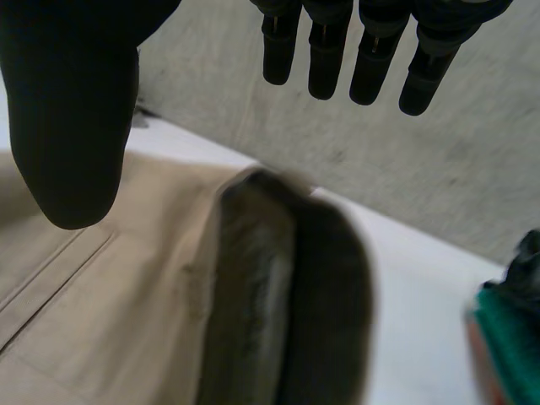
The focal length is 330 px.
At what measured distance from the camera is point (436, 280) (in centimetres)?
46.6

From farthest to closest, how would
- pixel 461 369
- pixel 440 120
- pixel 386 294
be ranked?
pixel 440 120 → pixel 386 294 → pixel 461 369

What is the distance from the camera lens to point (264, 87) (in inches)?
25.46

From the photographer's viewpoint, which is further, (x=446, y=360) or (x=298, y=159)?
(x=298, y=159)

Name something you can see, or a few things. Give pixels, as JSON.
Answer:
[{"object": "dark waistband", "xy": [287, 304]}]

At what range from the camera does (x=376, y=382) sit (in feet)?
0.917

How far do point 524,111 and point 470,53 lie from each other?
0.122 metres

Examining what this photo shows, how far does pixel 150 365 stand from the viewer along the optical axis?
23.1 centimetres

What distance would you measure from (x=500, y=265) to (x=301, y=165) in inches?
15.78

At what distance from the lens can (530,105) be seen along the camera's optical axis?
0.500m

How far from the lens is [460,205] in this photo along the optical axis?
58.1 centimetres

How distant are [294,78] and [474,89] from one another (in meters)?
0.298

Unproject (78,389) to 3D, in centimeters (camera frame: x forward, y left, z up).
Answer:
(20.9, 12.0, -12.1)

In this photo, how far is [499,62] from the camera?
497 millimetres

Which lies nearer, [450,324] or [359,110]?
[450,324]

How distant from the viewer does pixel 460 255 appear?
1.889 feet

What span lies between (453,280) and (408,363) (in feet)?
0.736

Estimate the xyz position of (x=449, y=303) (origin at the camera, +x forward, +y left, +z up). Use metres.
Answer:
(0.421, -0.232, -0.132)
